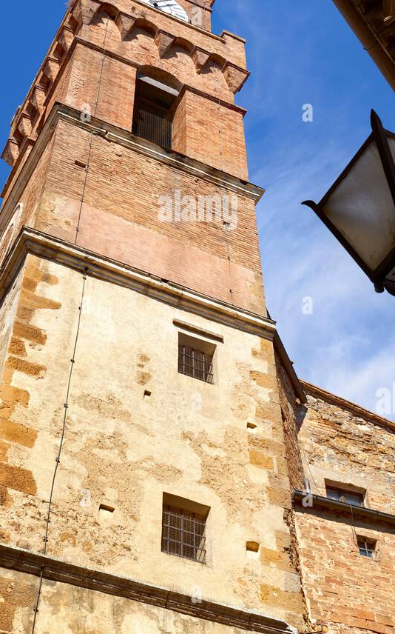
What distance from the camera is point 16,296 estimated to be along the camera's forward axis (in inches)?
471

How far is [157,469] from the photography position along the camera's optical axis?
1105 centimetres

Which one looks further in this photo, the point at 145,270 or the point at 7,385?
the point at 145,270

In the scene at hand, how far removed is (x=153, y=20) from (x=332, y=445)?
11.0 metres

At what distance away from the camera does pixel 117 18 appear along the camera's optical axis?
19691 millimetres

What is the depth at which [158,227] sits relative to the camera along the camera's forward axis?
14439 millimetres

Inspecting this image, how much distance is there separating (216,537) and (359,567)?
2395 millimetres

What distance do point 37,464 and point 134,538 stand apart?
136cm

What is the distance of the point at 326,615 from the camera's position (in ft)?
37.1

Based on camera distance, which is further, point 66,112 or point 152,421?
point 66,112

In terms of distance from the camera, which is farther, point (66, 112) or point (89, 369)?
point (66, 112)

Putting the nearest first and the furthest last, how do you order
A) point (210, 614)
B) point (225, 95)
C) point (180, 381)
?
point (210, 614) → point (180, 381) → point (225, 95)

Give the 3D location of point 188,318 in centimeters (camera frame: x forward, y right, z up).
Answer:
(1323, -14, -1)

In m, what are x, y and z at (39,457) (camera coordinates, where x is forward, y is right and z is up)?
(10.30, -1.77, -1.56)

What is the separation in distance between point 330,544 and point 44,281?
5.16 m

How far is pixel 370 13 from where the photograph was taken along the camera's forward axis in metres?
6.72

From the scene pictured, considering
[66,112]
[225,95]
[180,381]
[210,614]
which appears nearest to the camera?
[210,614]

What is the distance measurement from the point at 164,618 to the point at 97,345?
357 cm

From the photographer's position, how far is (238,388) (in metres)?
12.8

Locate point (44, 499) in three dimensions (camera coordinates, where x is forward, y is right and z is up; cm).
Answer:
(999, -166, -196)

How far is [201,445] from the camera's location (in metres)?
11.7

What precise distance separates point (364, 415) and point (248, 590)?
547 centimetres

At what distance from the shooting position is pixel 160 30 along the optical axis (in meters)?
20.2
